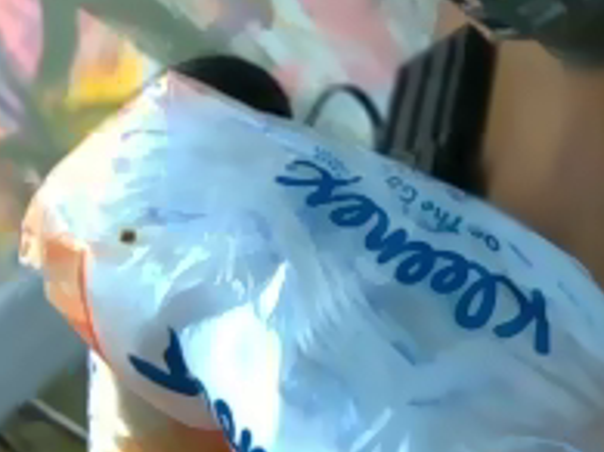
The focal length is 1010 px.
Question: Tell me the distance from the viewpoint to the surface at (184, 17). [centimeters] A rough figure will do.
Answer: 113cm

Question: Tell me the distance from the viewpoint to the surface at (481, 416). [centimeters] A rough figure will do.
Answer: 7cm

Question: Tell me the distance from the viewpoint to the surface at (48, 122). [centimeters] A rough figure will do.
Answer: 128cm

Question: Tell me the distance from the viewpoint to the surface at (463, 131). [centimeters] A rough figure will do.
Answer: 54cm

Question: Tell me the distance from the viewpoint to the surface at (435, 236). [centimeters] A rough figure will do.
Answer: 8cm

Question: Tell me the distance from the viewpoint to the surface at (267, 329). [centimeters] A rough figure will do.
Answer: 8cm

